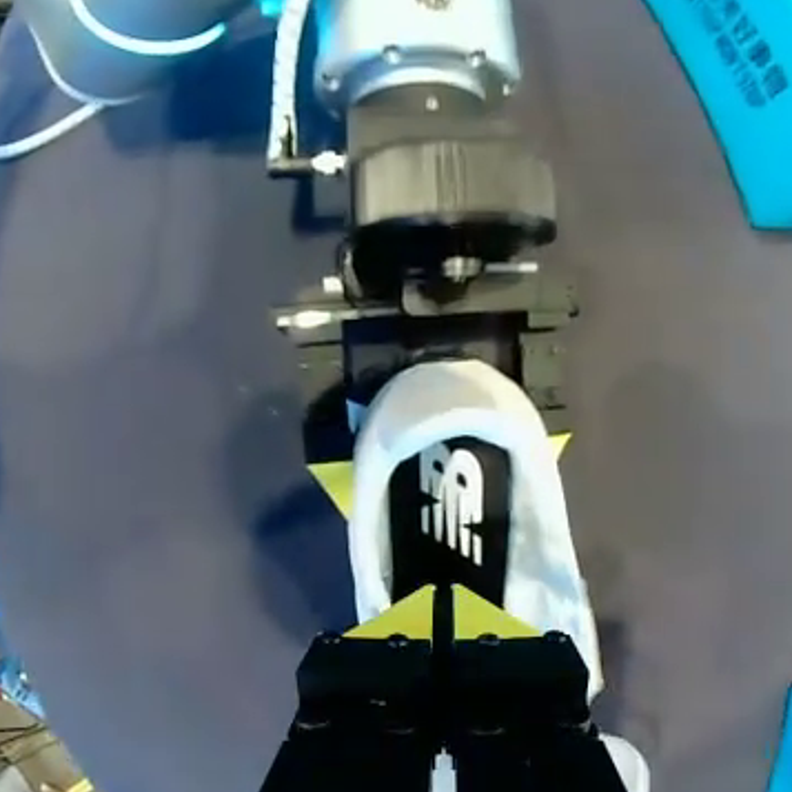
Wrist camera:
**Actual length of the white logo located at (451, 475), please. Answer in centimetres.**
around 4.6 centimeters

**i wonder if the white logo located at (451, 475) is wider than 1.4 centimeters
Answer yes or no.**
yes

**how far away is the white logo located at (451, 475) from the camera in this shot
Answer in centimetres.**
around 21.3 centimeters

